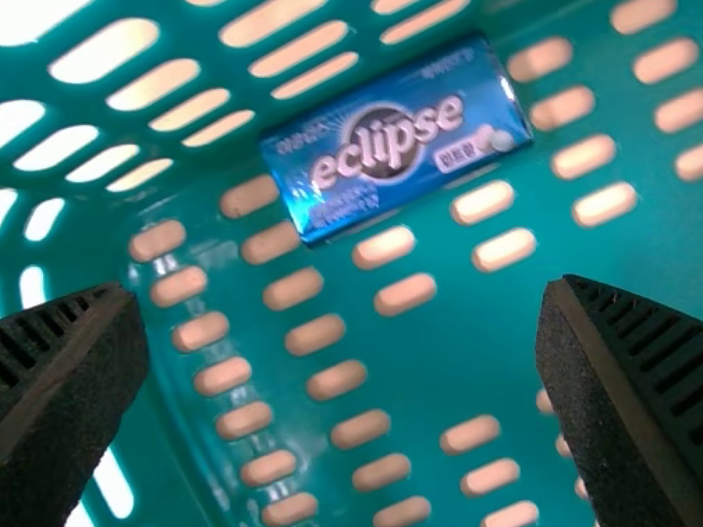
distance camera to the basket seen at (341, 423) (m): 0.195
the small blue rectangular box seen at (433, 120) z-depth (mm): 162
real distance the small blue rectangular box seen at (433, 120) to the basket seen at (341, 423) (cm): 11.0
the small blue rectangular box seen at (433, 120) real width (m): 0.037
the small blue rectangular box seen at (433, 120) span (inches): 3.0
